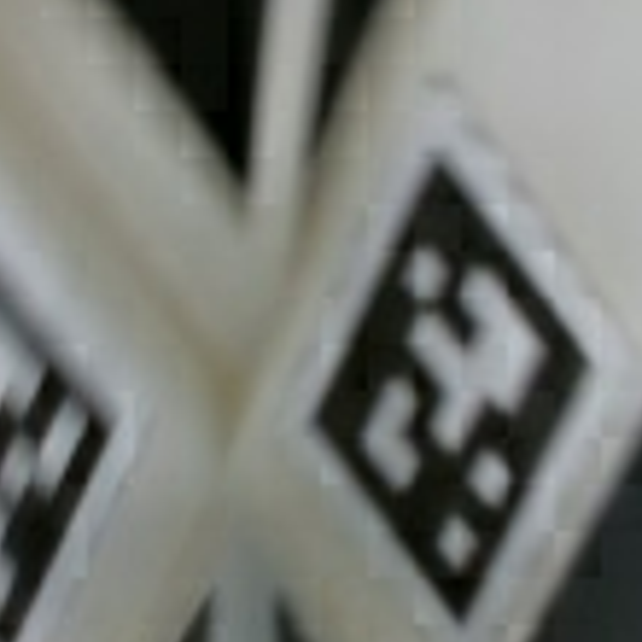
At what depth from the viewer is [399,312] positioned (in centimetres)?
9.2

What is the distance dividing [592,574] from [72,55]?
0.144m

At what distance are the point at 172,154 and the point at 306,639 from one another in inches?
1.25

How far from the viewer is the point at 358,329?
3.63 inches

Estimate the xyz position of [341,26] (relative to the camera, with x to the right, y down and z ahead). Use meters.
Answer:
(0.004, -0.032, 0.180)

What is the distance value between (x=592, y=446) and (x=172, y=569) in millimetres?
43

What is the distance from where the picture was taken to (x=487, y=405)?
9.4 centimetres

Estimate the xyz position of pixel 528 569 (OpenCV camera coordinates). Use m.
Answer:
(0.021, 0.014, 0.096)

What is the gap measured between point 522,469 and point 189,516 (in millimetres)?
34

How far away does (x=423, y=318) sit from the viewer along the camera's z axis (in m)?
0.092

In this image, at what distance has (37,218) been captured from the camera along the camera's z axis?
90mm

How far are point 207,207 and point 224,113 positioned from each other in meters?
0.086

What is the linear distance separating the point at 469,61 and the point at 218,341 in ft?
0.100

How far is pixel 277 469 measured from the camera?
9.3cm

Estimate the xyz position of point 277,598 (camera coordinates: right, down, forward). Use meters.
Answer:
(-0.004, 0.015, 0.090)

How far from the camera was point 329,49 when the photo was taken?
0.591 feet

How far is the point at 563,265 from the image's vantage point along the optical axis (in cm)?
9.2

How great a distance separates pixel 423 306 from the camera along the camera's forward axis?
92 millimetres
